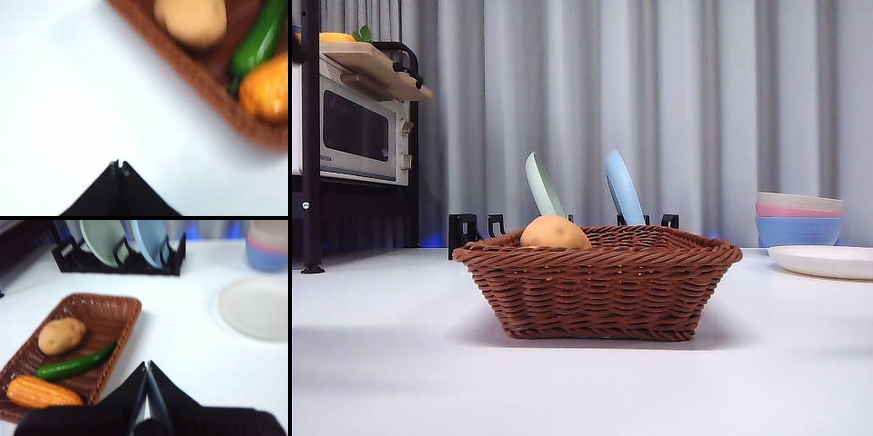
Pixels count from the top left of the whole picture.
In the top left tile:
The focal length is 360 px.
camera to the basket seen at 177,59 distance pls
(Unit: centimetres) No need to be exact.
31 centimetres
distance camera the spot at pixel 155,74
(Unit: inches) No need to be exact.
15 inches
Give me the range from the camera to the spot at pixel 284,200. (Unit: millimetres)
300 millimetres
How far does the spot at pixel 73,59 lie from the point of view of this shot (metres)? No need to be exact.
0.42 metres
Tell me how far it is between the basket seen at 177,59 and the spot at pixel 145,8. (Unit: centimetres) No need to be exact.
13 centimetres
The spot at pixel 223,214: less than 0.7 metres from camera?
yes
